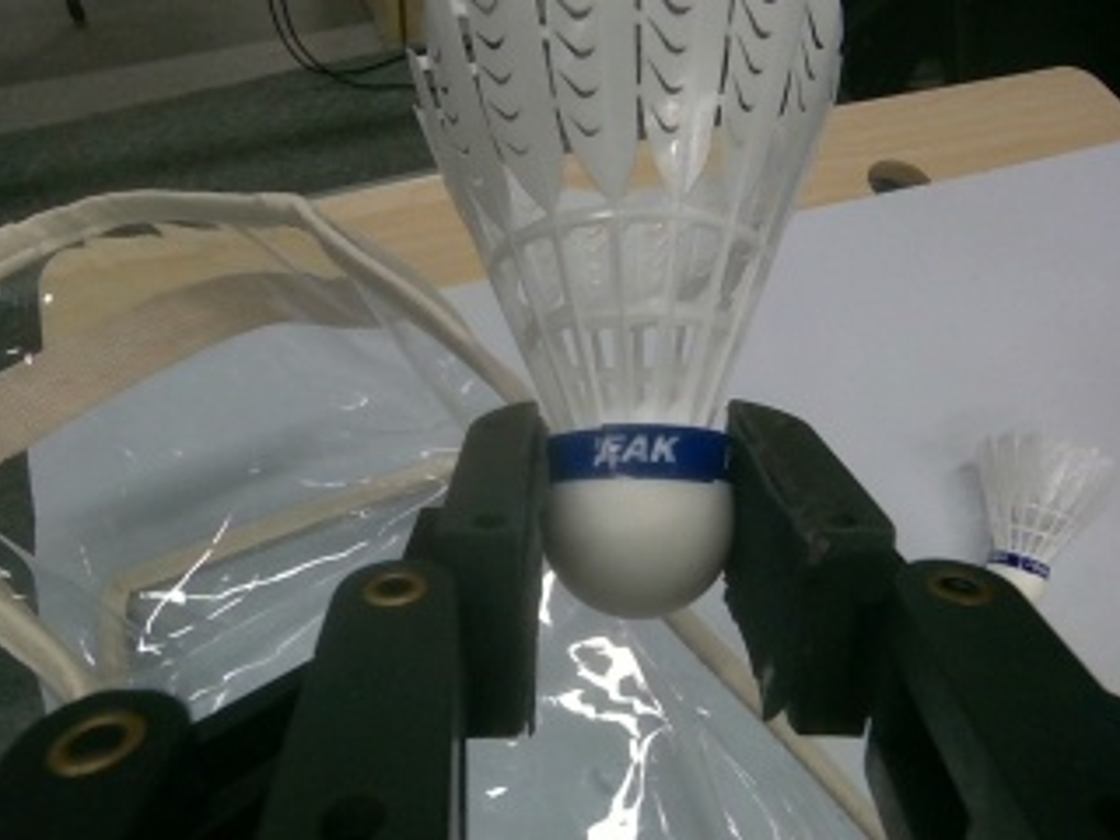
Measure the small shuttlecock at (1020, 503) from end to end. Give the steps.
Real size ≈ 6.0 cm
Edges: (990, 550), (1062, 442)
Size in the image = √((1062 − 990)² + (550 − 442)²) = 130 px
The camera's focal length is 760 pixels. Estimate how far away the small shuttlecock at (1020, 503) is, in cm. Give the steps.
Distance = focal length × real size ÷ size in the image = 760 × 6.0 ÷ 130 = 35.1 cm
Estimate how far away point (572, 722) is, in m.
0.32
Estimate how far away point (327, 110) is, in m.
1.39
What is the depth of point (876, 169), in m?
0.54
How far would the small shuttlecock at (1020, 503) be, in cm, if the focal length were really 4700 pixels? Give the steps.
Distance = focal length × real size ÷ size in the image = 4700 × 6.0 ÷ 130 = 216.9 cm
